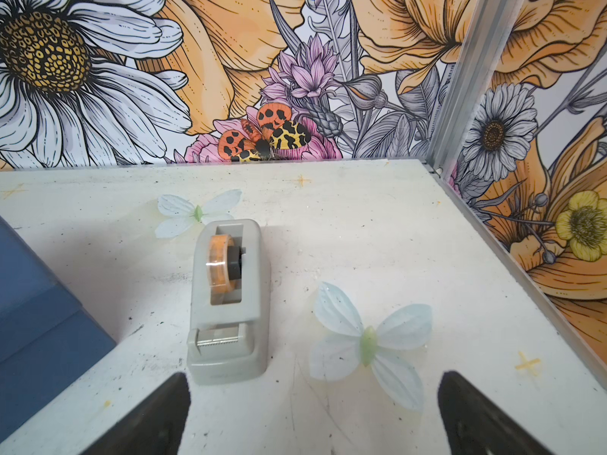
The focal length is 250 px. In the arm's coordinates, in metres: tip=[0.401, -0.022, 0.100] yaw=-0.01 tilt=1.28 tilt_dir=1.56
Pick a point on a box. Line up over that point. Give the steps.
Box: at (32, 340)
Where the gripper would land: (309, 445)
Gap right in the picture ≈ -0.163 m
Gap up in the picture ≈ 0.039 m
Picture right, in the arm's axes = (cos(yaw), sin(yaw)) = (cos(-0.01), sin(-0.01)) = (1.000, -0.010)
Picture up, in the arm's axes = (-sin(yaw), cos(yaw)) = (0.010, 1.000)
Move = gap right × picture right + gap up × picture up = -0.163 × (1.000, -0.010) + 0.039 × (0.010, 1.000) = (-0.163, 0.041) m
New position = tip + move = (0.401, -0.022) + (-0.163, 0.041) = (0.238, 0.019) m
Length of the move = √((-0.163)² + 0.041²) = 0.168 m
Lined up to begin with (within 0.02 m)? 0.168 ≥ 0.02, so no
